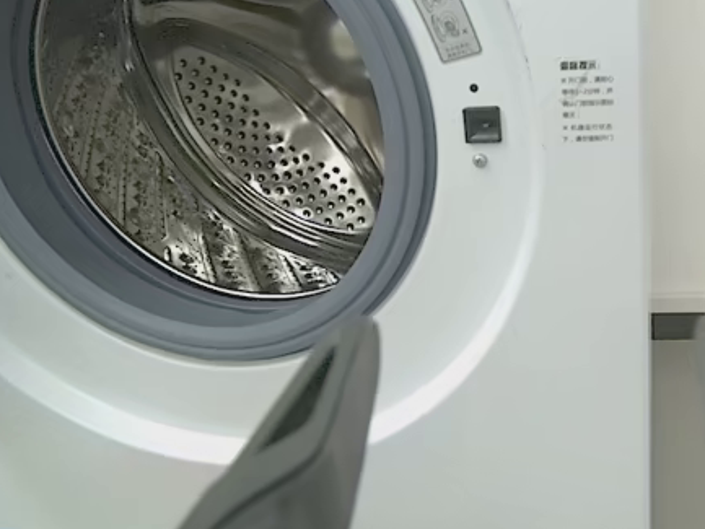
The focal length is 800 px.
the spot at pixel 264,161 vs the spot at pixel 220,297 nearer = the spot at pixel 220,297
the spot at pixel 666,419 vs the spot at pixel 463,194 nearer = the spot at pixel 463,194
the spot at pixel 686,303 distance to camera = 1.084 m
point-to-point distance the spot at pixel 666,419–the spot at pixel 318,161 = 0.524 m
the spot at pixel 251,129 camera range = 0.951 m
